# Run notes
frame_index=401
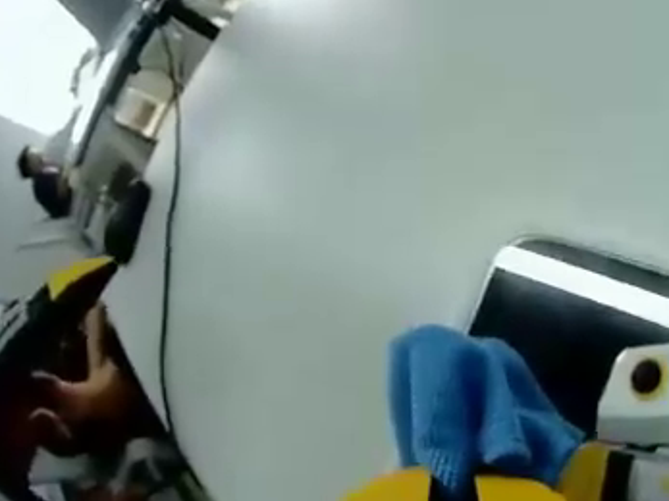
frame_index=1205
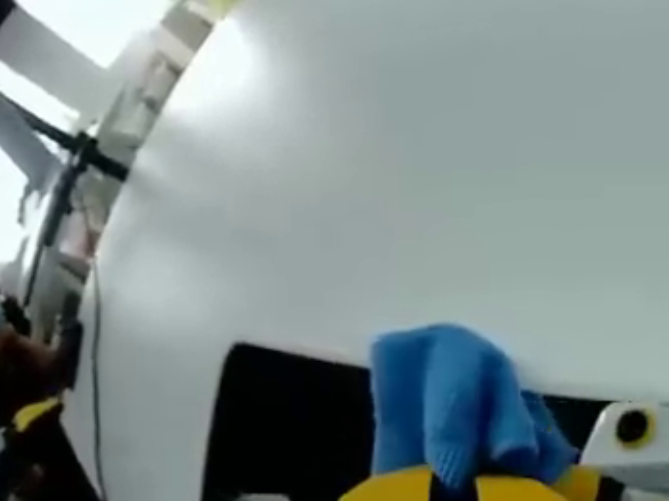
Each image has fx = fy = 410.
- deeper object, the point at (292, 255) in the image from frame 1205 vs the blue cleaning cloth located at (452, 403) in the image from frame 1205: the point at (292, 255) in the image from frame 1205
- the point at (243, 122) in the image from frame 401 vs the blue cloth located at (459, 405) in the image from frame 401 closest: the blue cloth located at (459, 405) in the image from frame 401
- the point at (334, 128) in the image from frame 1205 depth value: 10 in
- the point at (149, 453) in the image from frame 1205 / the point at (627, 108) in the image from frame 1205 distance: 15 in
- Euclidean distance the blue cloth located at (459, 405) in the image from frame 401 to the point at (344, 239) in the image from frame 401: 4 in
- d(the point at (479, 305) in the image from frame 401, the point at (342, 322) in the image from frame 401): 3 in
